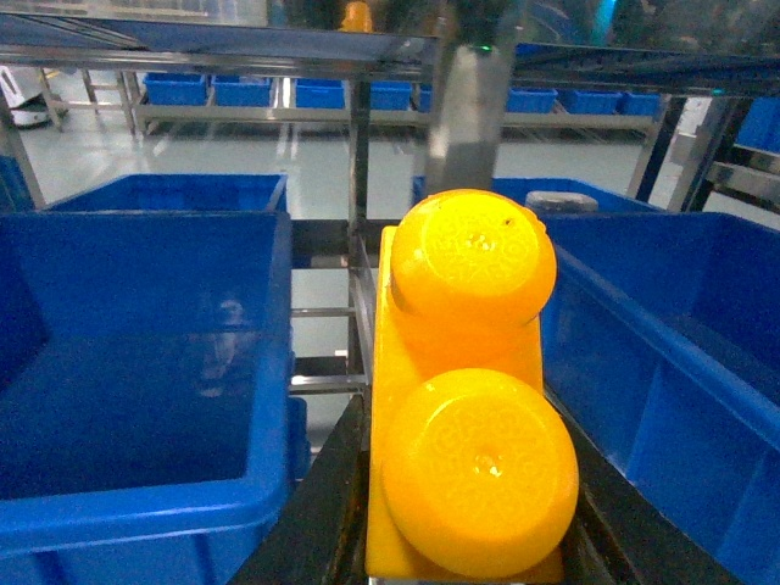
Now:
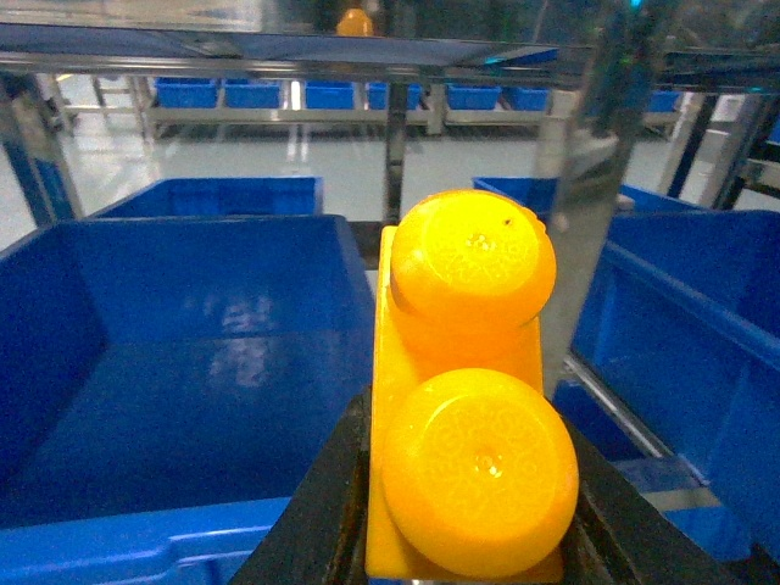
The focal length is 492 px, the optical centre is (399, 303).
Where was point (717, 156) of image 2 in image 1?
[685, 159]
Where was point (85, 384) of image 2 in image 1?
[19, 379]
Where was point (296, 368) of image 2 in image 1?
[236, 365]
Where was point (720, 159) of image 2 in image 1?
[689, 161]
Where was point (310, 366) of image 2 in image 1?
[250, 363]
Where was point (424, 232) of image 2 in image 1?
moved
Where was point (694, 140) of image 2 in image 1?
[660, 142]
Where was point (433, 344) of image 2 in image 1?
moved
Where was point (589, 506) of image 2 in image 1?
on the gripper
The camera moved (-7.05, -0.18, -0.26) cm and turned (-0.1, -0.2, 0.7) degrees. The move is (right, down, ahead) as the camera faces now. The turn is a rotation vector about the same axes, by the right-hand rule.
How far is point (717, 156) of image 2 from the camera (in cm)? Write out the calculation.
Match in image 1: (685, 159)
Lens distortion: small
Corrected for the turn = (685, 159) rotated by (0.1, 0.2, -0.7) degrees = (686, 154)
Disparity in x = 686 − 717 = -31 px
Pixels from centre = 686 − 399 = 287 px
Depth = (focal length × move right − pixels from centre × move ahead) ÷ disparity = (492 × (-7.05) − 287 × (-0.26)) ÷ (-31) = (-3468.6 − (-74.62)) ÷ (-31) = -3393.98 ÷ (-31) = 109.5 cm
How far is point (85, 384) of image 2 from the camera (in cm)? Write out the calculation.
Match in image 1: (19, 379)
Lens distortion: small
Corrected for the turn = (19, 379) rotated by (0.1, 0.2, -0.7) degrees = (23, 383)
Disparity in x = 23 − 85 = -62 px
Pixels from centre = 23 − 399 = -376 px
Depth = (focal length × move right − pixels from centre × move ahead) ÷ disparity = (492 × (-7.05) − (-376) × (-0.26)) ÷ (-62) = (-3468.6 − 97.76) ÷ (-62) = -3566.36 ÷ (-62) = 57.5 cm
